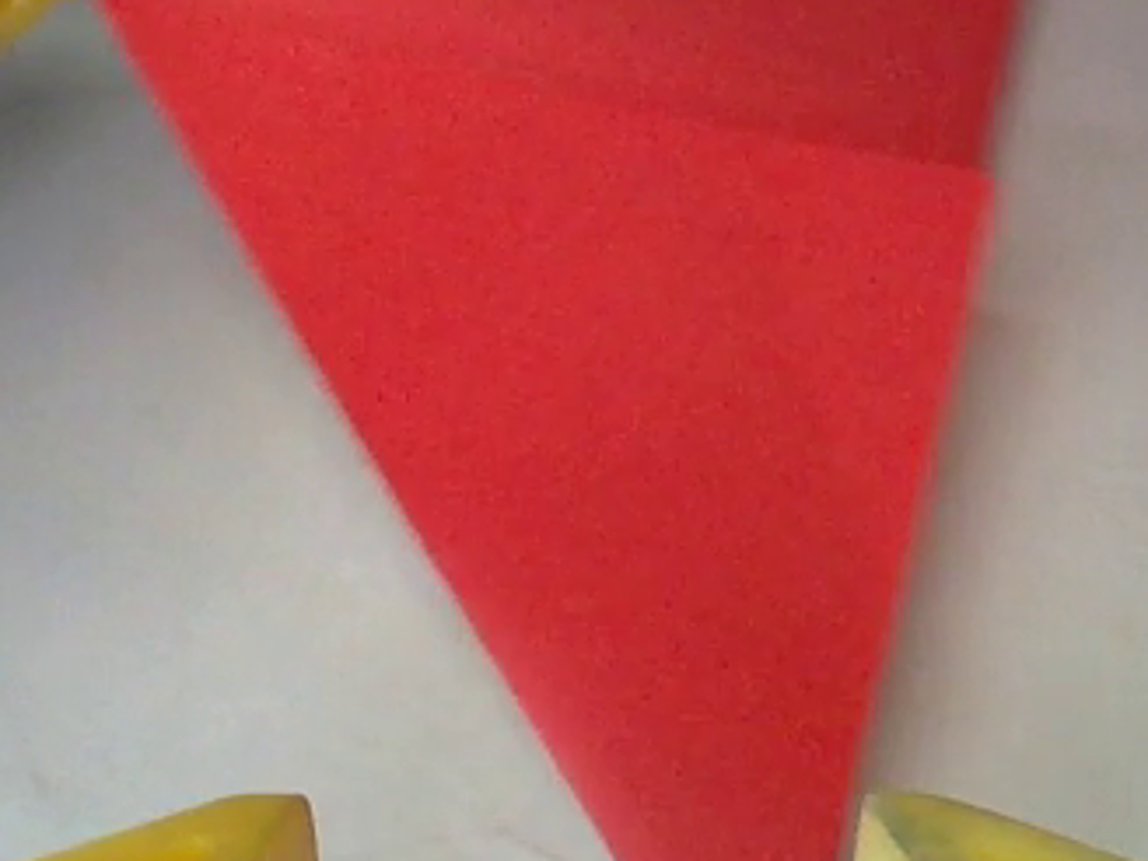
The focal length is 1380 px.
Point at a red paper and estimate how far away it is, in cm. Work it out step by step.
Pixel: (610, 236)
Edges: (206, 177), (965, 324)
Size in the image = √((965 − 206)² + (324 − 177)²) = 773 px
Real size ≈ 8.7 cm
Depth = focal length × real size / size in the image = 1380 × 8.7 / 773 = 15.5 cm
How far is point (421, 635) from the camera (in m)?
0.177
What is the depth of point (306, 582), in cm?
18.8
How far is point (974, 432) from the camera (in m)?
0.145
